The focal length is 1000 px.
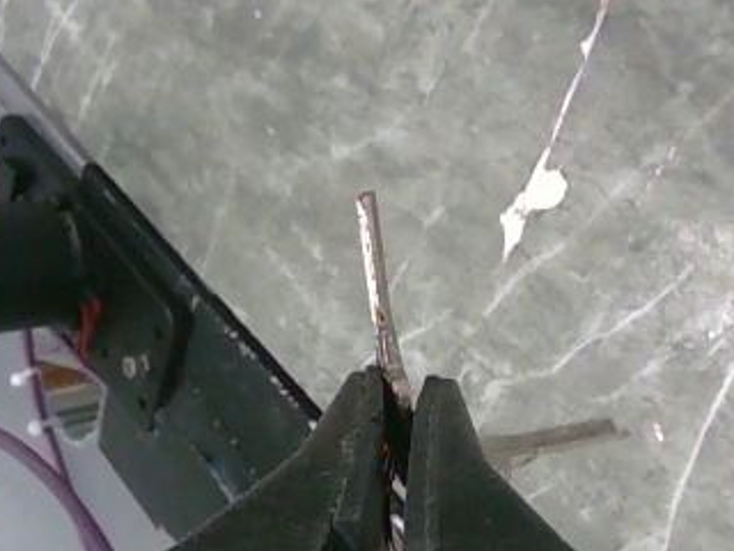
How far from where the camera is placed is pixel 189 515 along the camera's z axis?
1.513 feet

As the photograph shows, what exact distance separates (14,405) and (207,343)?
0.725ft

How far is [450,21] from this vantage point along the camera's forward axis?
308 mm

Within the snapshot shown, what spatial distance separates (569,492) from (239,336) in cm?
17.6

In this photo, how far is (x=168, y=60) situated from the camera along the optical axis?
1.440 feet

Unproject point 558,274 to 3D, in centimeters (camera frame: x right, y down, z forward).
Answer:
(5.6, 0.0, 28.7)

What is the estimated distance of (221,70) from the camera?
408mm

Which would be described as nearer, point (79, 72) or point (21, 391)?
point (79, 72)

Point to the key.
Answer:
(375, 288)

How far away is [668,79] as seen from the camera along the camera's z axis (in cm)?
25.1

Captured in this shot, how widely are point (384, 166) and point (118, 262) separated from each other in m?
0.184

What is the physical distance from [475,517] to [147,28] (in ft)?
1.311

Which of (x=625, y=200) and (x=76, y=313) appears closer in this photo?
(x=625, y=200)

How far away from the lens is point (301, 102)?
369mm

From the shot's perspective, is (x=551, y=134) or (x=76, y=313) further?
(x=76, y=313)

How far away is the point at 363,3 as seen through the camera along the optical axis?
0.337 metres

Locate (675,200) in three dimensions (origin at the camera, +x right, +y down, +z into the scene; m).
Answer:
(0.081, -0.019, 0.254)

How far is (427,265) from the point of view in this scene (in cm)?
32.8
